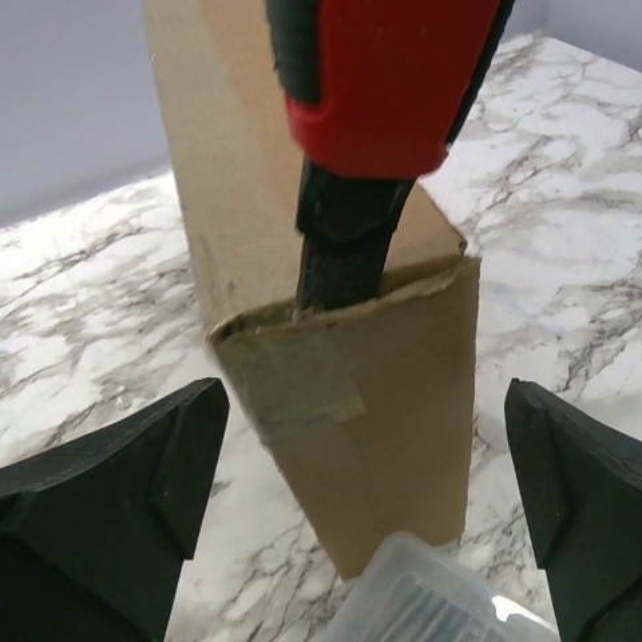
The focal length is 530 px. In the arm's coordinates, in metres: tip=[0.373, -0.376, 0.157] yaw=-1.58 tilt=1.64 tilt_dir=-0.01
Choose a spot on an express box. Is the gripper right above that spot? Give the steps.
Express box: at (371, 388)
Going straight down, the gripper lands at: (380, 495)
Gap right in the picture ~ 0.003 m
Gap up in the picture ~ -0.007 m (as if seen from straight overhead; perspective puts the point's pixel above the landing spot)
Picture right, in the arm's axes = (cos(yaw), sin(yaw)) = (cos(-1.58), sin(-1.58)) = (-0.009, -1.000)
Picture up, in the arm's axes = (-sin(yaw), cos(yaw)) = (1.000, -0.009)
Move = gap right * picture right + gap up * picture up = 0.003 * (-0.009, -1.000) + (-0.007) * (1.000, -0.009) = (-0.007, -0.003) m
Target = tip + move = (0.373, -0.376) + (-0.007, -0.003) = (0.366, -0.379) m
Length of the move = sqrt((-0.007)**2 + (-0.003)**2) = 0.008 m
Lined up (within 0.02 m)? 0.008 < 0.02, so yes
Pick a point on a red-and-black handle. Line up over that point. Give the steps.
Red-and-black handle: at (384, 82)
Going straight down, the gripper lands at: (380, 495)
Gap right in the picture ~ 0.011 m
Gap up in the picture ~ -0.016 m (as if seen from straight overhead; perspective puts the point's pixel above the landing spot)
Picture right, in the arm's axes = (cos(yaw), sin(yaw)) = (cos(-1.58), sin(-1.58)) = (-0.009, -1.000)
Picture up, in the arm's axes = (-sin(yaw), cos(yaw)) = (1.000, -0.009)
Move = gap right * picture right + gap up * picture up = 0.011 * (-0.009, -1.000) + (-0.016) * (1.000, -0.009) = (-0.016, -0.011) m
Target = tip + move = (0.373, -0.376) + (-0.016, -0.011) = (0.357, -0.387) m
Length of the move = sqrt((-0.016)**2 + (-0.011)**2) = 0.019 m
Lined up already (within 0.02 m)? 0.019 < 0.02, so yes
